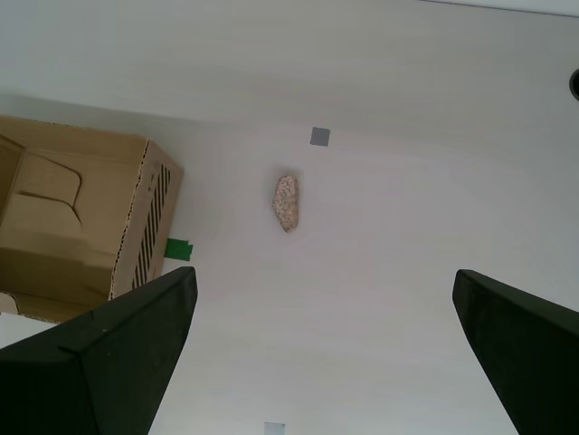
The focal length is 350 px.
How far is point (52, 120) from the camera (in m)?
0.51
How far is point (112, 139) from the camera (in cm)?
40.1
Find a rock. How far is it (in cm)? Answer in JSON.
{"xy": [286, 197], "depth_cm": 44.8}
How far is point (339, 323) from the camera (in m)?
0.42
